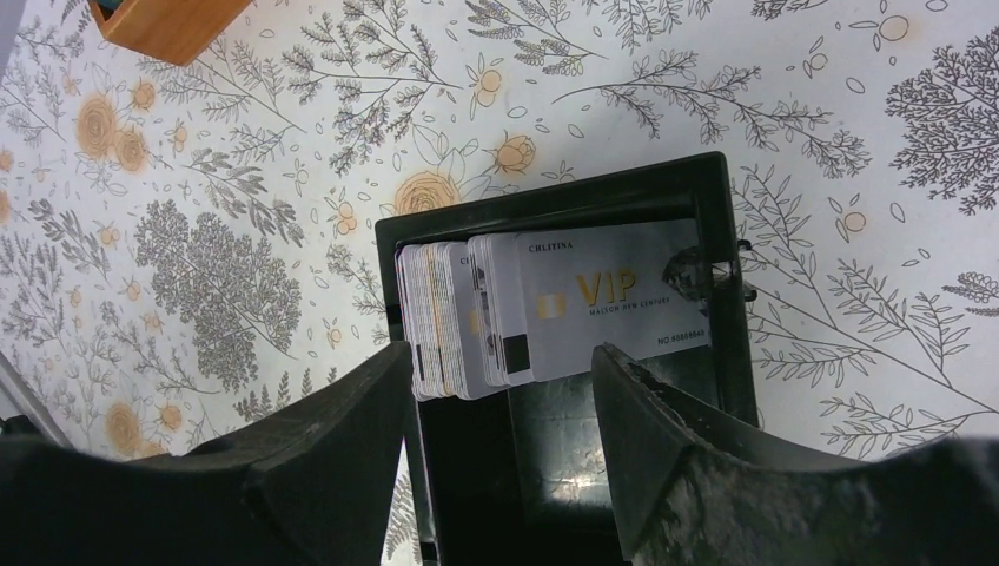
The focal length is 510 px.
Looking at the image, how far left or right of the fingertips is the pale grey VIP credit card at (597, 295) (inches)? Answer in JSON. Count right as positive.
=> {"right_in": 1.4}
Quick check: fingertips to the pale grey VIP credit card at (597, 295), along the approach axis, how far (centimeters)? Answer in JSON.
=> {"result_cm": 4.1}
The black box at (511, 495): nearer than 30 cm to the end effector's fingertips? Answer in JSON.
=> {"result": true}
